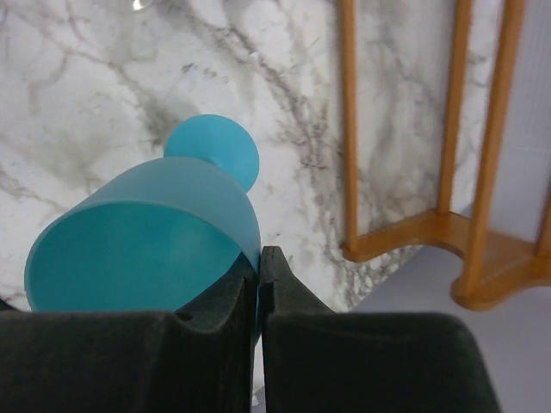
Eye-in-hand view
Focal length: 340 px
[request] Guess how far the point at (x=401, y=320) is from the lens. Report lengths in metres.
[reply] ~0.034 m
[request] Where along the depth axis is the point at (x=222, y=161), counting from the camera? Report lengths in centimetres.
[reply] ~26.2 cm
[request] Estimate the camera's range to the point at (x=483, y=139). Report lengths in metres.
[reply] ~0.273 m
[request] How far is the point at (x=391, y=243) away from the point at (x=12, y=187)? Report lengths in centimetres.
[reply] ~40.8 cm
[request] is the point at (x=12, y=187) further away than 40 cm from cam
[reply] no
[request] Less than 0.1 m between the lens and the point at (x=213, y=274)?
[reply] no
